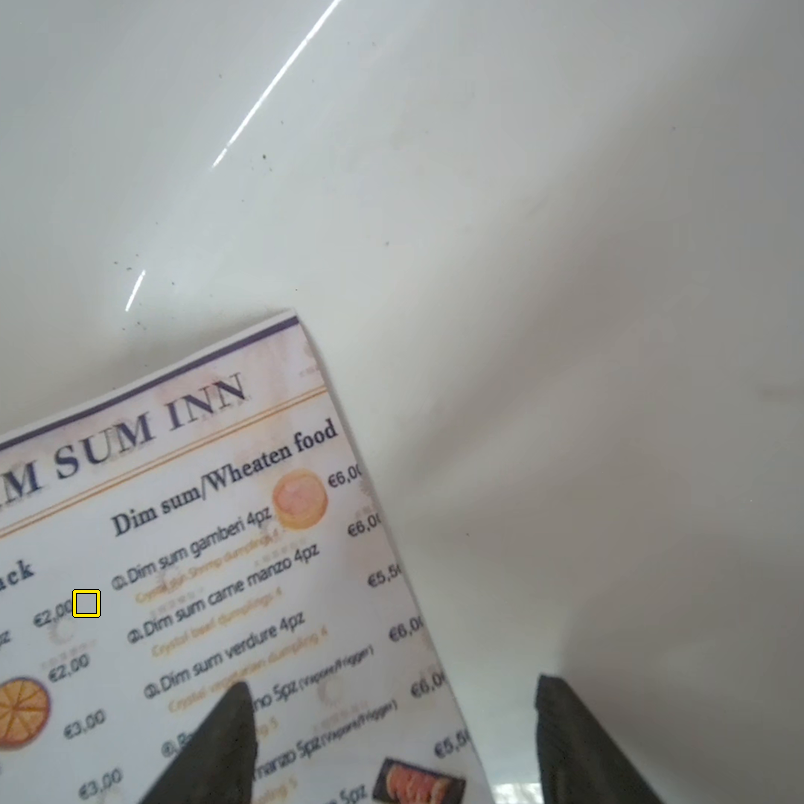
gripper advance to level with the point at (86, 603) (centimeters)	2.9
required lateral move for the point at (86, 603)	left
